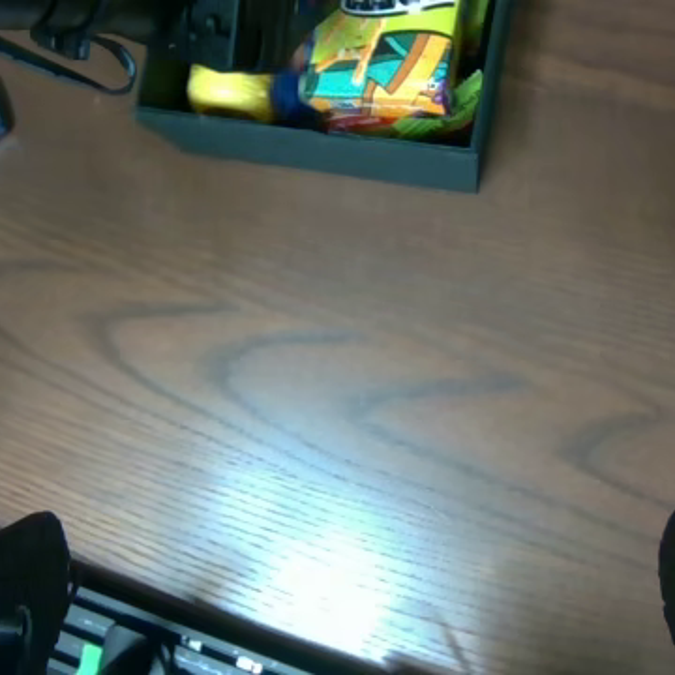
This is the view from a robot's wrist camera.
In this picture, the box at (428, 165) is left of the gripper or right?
right
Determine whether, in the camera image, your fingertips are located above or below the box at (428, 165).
below
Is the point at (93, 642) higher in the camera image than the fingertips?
no
